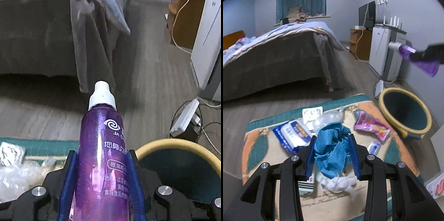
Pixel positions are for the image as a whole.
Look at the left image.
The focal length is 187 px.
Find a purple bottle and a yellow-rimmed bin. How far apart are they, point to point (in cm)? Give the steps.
Purple bottle: pixel (103, 171), depth ≈ 10.1 cm
Yellow-rimmed bin: pixel (189, 153), depth ≈ 38.9 cm
Difference in the image plane ≈ 21.1 cm
Depth difference = 38.9 − 10.1 = 28.8 cm
Straight-line distance = √(difference in the image plane² + depth difference²) = √(21.1² + 28.8²) = 35.7 cm
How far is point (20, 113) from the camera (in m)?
0.797
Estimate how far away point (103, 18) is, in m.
0.619
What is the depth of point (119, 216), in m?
0.087
